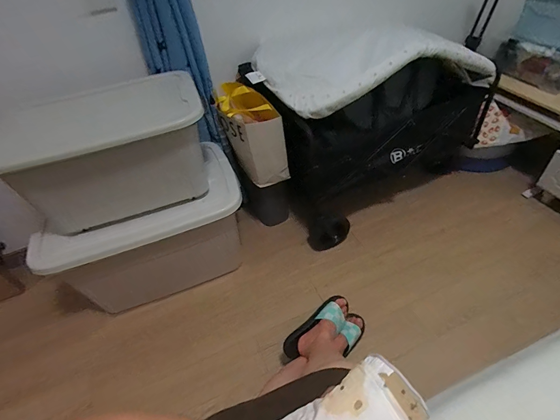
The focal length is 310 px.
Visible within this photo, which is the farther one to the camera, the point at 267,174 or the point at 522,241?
the point at 522,241

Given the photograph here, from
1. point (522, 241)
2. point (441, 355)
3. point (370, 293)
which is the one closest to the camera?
point (441, 355)

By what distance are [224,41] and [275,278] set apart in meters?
0.909

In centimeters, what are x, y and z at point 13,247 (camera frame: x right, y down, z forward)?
(-107.9, 15.0, 126.3)

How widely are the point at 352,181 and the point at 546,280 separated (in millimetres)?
761

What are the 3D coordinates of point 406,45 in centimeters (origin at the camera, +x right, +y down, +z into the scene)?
(37.3, -48.5, 91.9)

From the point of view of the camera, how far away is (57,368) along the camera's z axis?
1.025 meters

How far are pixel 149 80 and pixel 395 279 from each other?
3.589 feet

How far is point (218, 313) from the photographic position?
1119 millimetres

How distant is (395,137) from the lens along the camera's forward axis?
1107 mm

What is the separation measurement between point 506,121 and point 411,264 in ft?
2.437

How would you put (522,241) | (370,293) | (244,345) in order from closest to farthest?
(244,345), (370,293), (522,241)

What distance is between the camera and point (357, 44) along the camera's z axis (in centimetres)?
101.8

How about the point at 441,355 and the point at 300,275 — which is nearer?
the point at 441,355

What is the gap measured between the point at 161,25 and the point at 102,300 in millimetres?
948

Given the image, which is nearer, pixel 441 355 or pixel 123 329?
pixel 441 355

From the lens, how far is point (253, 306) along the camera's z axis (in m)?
1.130

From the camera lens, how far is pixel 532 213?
135.2cm

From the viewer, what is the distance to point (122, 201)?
1.015m

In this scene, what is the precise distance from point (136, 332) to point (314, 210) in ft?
2.581

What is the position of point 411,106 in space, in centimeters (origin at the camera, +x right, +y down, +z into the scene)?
(46.1, -36.2, 109.2)

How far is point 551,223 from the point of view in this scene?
1295 millimetres

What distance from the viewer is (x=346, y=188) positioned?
117.8cm
